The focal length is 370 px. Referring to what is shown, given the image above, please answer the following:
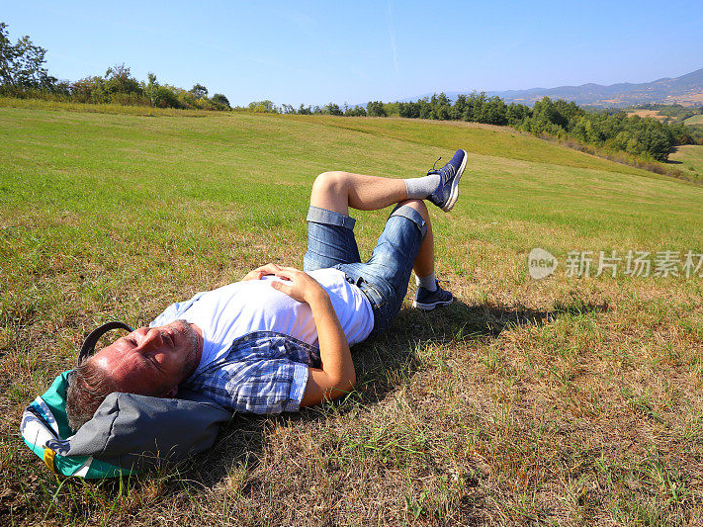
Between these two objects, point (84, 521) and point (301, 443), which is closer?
point (84, 521)

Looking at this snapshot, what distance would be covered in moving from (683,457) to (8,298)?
5.17 metres

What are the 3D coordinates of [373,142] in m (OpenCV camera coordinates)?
(2.38, -13.30, 41.19)

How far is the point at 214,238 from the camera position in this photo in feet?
18.8

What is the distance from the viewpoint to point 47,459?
1802 mm

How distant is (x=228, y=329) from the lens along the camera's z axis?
237 centimetres

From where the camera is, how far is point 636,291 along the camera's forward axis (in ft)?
15.0

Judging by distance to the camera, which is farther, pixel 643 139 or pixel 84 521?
pixel 643 139

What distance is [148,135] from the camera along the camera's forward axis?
98.7ft

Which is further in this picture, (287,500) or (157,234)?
(157,234)

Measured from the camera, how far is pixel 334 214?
10.5 feet

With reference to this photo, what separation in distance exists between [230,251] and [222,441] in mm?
3382

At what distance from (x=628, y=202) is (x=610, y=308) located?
23612 mm

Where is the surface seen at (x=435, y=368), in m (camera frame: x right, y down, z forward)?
(0.65, 0.81, 2.88)

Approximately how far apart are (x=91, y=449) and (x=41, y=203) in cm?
729

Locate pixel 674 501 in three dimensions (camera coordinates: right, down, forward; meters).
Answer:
(1.56, 1.15, 1.80)

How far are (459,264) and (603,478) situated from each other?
3.60 meters

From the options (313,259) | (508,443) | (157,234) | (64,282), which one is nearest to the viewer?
(508,443)

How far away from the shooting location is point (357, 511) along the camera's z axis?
71.5 inches

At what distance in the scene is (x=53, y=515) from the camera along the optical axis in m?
1.75

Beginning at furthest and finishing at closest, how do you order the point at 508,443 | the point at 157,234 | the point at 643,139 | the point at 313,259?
the point at 643,139, the point at 157,234, the point at 313,259, the point at 508,443

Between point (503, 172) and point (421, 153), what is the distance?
8.90 m

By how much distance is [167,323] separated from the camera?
2.47 meters
